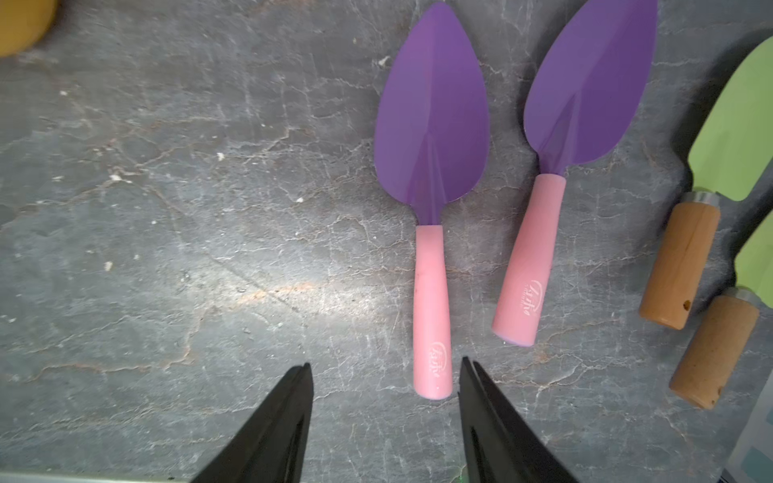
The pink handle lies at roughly 17 cm from the camera.
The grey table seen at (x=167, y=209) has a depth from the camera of 17 cm.
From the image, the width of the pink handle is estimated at 2 cm.
